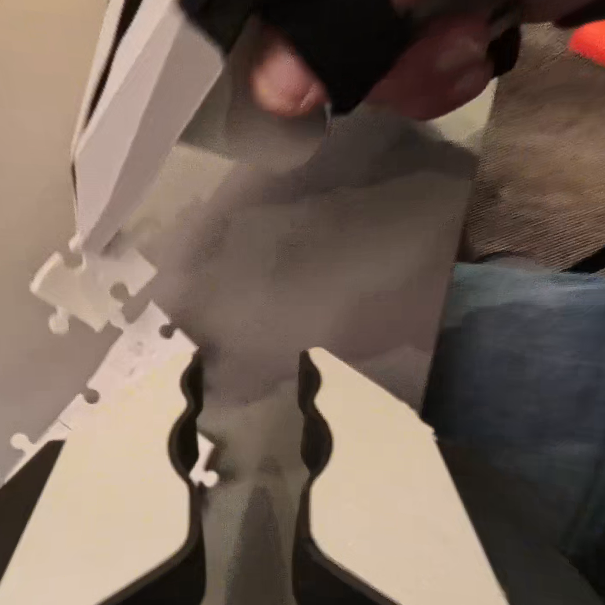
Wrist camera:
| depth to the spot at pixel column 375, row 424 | 9.6 cm |
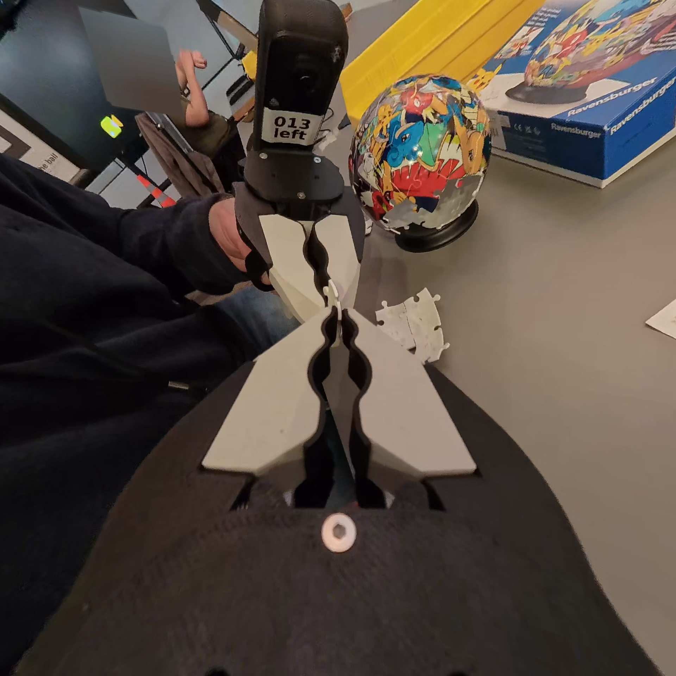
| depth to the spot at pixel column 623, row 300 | 19.0 cm |
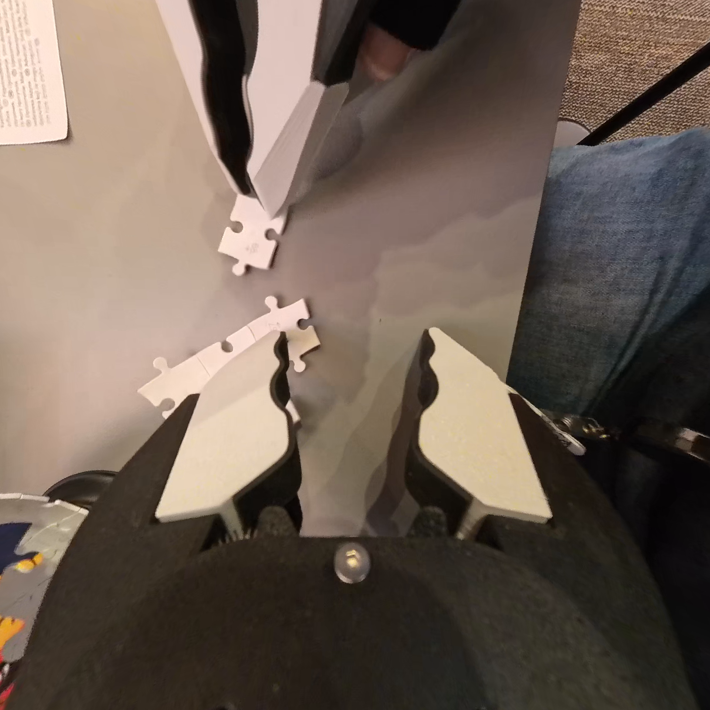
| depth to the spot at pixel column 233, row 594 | 4.5 cm |
